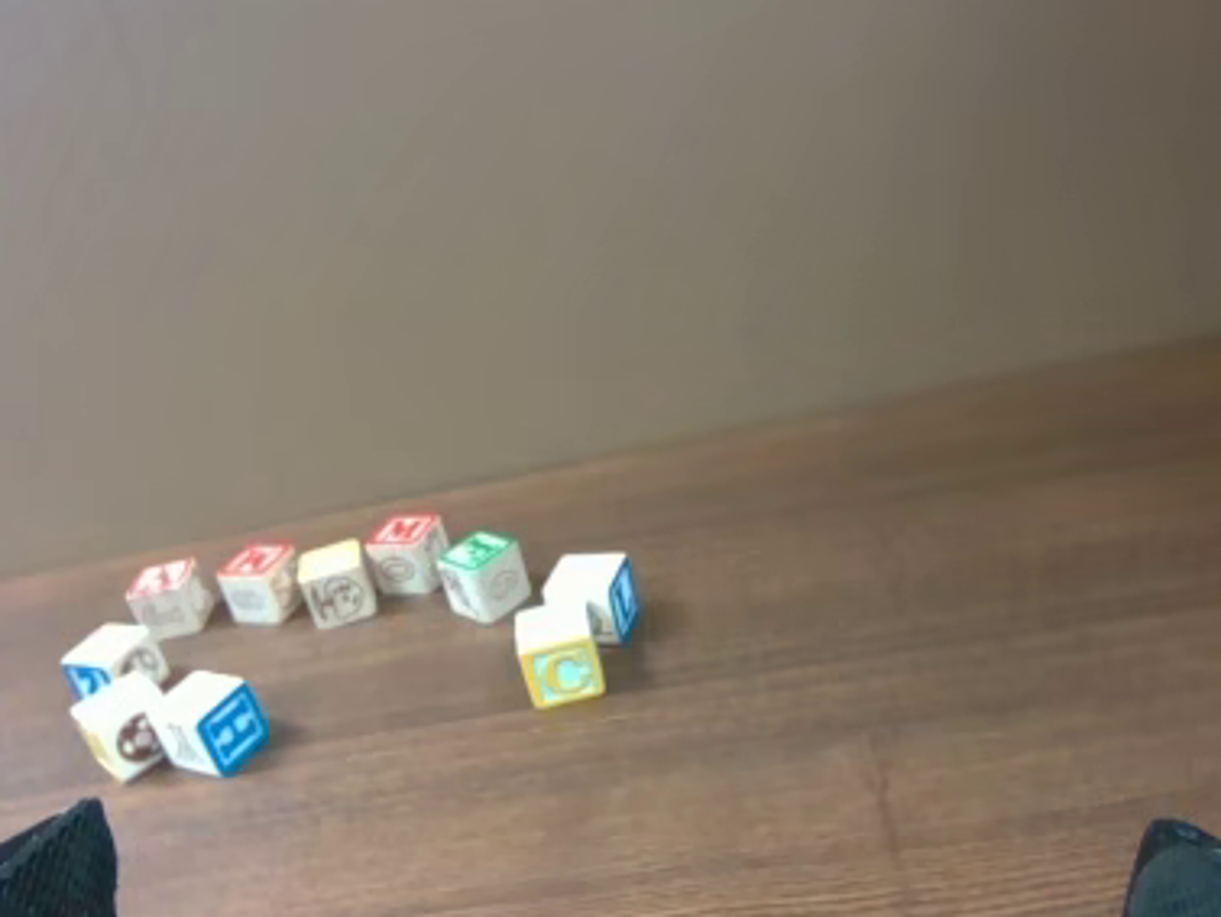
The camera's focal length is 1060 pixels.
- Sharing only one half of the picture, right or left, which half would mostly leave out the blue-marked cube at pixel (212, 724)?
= right
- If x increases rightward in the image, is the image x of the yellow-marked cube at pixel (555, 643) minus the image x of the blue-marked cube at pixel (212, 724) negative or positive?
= positive
